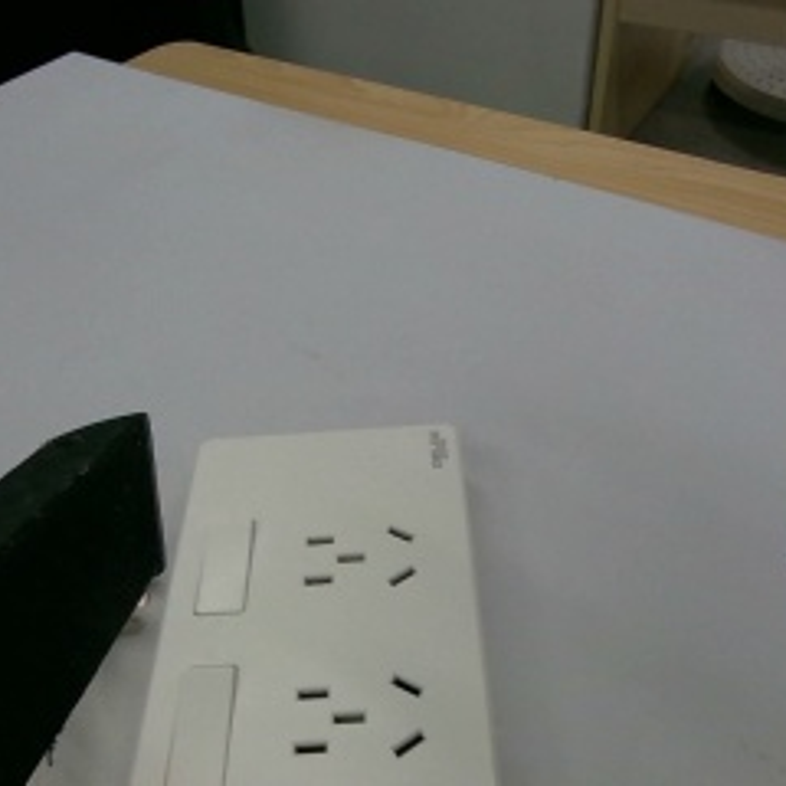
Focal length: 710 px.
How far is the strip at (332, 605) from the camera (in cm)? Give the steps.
True size ≈ 8.4 cm
Opposite edges: (165, 605), (476, 605)
Size in pixels = 476 - 165 = 311 px
Depth = focal length * true size / size in pixels = 710 * 8.4 / 311 = 19.2 cm
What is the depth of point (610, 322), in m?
0.299
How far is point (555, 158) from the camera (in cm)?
43.1
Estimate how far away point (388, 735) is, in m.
0.167
